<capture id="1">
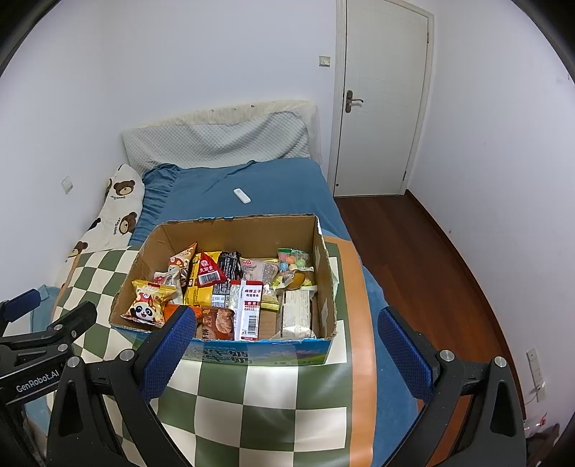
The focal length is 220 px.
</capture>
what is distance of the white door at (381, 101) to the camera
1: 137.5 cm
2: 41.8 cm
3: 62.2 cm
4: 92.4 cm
1
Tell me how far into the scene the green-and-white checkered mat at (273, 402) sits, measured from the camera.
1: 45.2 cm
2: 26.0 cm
2
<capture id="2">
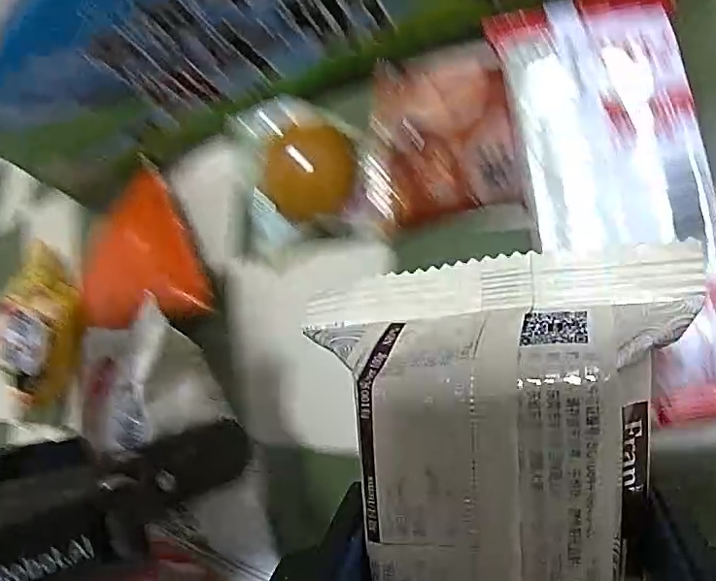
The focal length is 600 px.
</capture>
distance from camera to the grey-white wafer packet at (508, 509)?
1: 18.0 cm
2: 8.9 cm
2
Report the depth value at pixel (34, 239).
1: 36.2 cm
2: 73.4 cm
1
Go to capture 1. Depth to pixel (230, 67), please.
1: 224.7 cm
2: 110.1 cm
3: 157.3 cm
2
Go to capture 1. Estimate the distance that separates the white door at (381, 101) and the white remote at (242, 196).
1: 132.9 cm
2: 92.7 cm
1
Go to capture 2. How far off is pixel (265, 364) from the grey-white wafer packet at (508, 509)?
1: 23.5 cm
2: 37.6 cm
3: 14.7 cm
3
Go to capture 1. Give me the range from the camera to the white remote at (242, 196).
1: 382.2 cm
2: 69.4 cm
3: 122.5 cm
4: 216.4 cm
3
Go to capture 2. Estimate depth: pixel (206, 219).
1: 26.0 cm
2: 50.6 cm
1
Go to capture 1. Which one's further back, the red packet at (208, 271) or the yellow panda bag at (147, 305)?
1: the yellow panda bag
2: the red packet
2
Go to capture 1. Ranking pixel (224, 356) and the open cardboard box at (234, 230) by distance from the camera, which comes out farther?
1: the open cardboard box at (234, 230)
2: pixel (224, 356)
1
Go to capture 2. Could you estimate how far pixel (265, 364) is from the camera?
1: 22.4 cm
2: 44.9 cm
1
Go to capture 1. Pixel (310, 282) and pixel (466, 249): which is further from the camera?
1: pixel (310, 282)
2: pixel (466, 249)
2
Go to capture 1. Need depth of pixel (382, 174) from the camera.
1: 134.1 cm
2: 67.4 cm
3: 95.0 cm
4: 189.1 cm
4
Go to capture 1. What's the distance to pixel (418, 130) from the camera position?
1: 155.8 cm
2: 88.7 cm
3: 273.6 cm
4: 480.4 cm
1
